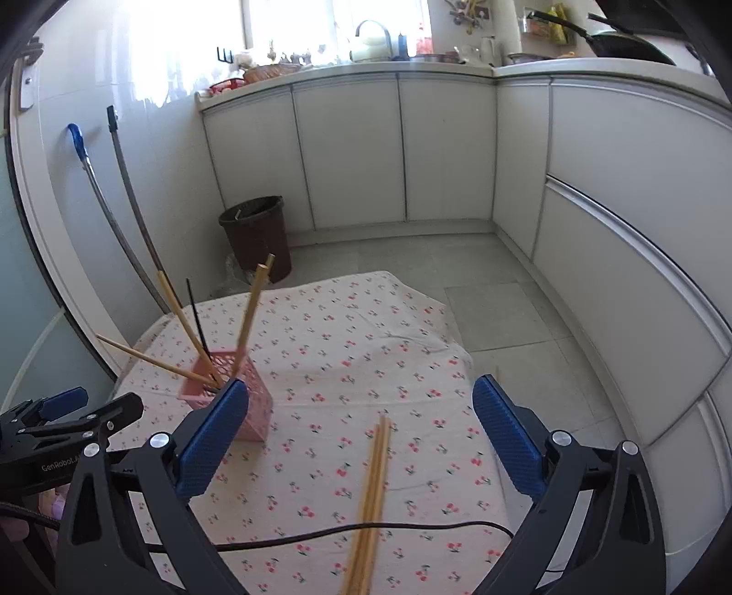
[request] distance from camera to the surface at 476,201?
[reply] About 111.8 cm.
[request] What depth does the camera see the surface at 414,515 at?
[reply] About 22.5 cm.
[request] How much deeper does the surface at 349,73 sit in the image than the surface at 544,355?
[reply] About 13.1 cm.
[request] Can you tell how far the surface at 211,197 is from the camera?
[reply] About 100.8 cm.
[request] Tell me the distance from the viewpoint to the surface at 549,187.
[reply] About 66.6 cm.
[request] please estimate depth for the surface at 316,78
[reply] About 80.2 cm.
